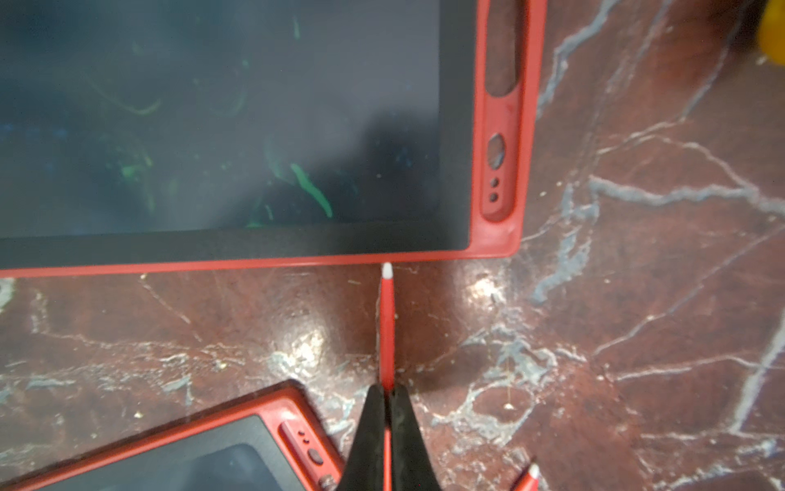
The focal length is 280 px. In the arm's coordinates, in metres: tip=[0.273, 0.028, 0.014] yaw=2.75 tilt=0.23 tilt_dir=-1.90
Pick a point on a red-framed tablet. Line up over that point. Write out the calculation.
Red-framed tablet: pixel (287, 137)
Where the gripper would land: (387, 399)
Error right in the image ~ -0.028 m
Error up in the image ~ 0.079 m
Image right, in the arm's axes = (cos(yaw), sin(yaw)) = (cos(2.75), sin(2.75)) = (-0.924, 0.382)
Image up, in the arm's axes = (-sin(yaw), cos(yaw)) = (-0.382, -0.924)
Move = error right * image right + error up * image up = -0.028 * (-0.924, 0.382) + 0.079 * (-0.382, -0.924) = (-0.004, -0.084) m
New position = tip + move = (0.273, 0.028) + (-0.004, -0.084) = (0.269, -0.056) m
Length of the move = sqrt((-0.004)**2 + (-0.084)**2) = 0.084 m
Lined up before the move (within 0.02 m)? 0.084 >= 0.02, so no
